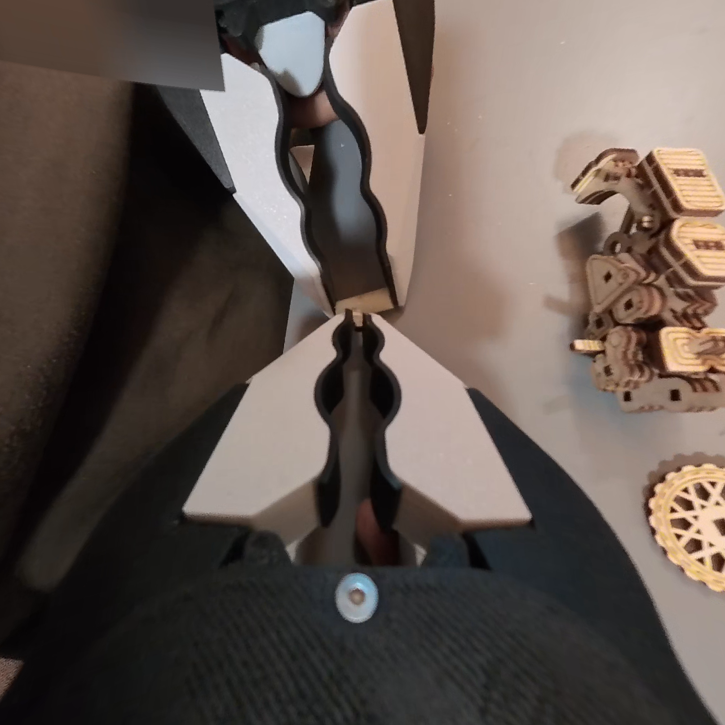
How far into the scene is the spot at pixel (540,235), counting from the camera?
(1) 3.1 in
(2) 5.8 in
(2)
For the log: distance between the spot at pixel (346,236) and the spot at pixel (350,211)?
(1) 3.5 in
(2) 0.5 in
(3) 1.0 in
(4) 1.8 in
(2)
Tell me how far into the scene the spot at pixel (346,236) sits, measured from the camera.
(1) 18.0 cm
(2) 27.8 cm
(1)
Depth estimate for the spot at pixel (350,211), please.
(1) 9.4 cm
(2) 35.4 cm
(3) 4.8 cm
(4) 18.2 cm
(4)
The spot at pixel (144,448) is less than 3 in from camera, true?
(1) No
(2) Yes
(1)
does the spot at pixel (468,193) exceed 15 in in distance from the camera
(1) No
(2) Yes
(1)
